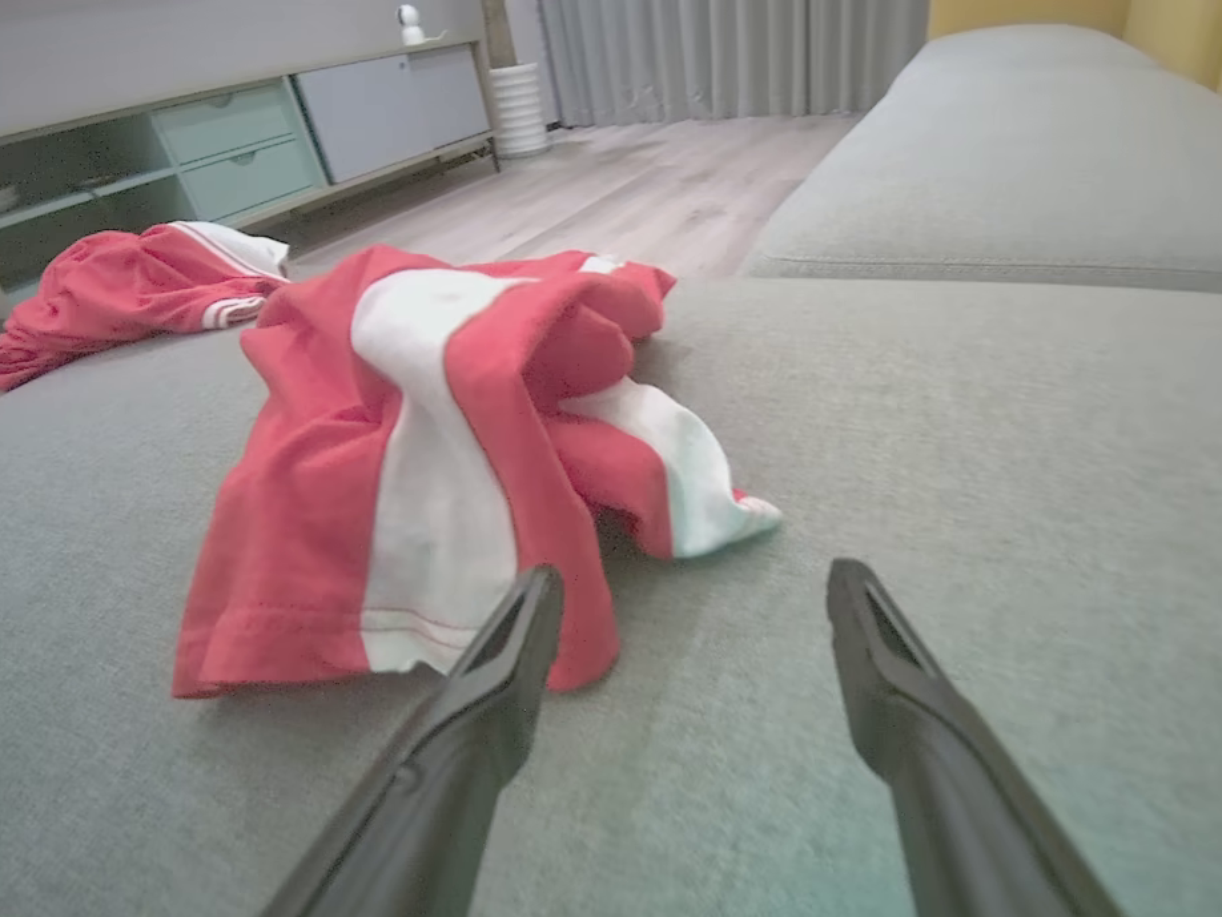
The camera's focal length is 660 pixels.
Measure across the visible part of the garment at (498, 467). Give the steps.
Actual size ~ 13.0 cm
Edges: (231, 473), (726, 463)
Apparent size = sqrt((726 - 231)**2 + (473 - 463)**2) = 495 px
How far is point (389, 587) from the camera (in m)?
0.17
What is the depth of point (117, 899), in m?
0.15
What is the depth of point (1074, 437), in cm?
22.0
